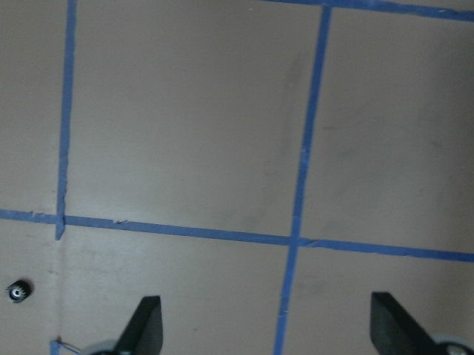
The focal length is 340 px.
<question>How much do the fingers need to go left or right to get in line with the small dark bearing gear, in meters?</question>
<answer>Left by 0.247 m</answer>
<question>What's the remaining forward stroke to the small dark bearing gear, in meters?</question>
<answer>Approximately 0.196 m</answer>
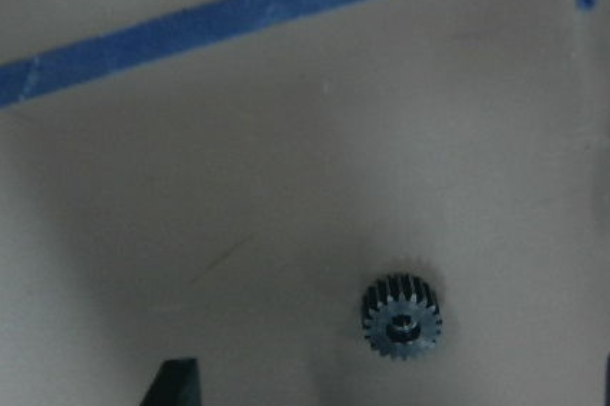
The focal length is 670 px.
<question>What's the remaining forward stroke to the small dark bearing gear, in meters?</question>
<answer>Approximately 0.021 m</answer>
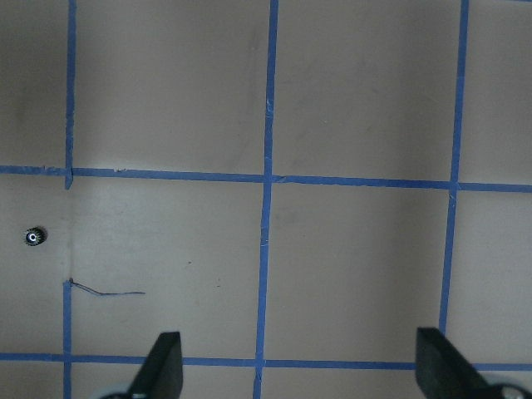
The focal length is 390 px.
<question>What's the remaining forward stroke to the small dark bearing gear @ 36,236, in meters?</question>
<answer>Approximately 0.314 m</answer>
